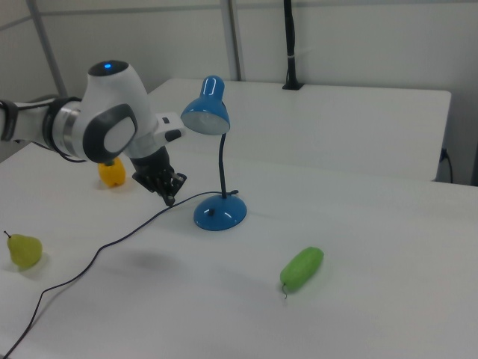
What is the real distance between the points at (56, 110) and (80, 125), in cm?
7.0
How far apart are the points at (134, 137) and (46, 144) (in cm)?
14.9
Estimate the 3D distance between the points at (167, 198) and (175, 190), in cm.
5.2
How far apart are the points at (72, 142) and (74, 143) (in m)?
0.003
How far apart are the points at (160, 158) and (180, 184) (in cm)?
7.0
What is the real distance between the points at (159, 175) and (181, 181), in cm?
4.7
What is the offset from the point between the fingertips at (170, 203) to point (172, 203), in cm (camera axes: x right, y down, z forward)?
0.5, 0.1, -1.4
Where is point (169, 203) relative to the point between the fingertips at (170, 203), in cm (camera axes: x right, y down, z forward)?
0.1, -0.1, -1.6
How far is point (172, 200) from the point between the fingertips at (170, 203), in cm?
2.4
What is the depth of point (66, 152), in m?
0.78
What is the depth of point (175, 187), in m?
0.95
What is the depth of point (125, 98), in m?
0.78
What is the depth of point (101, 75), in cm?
75.3
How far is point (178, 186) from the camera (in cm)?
94.4
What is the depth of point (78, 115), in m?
0.74
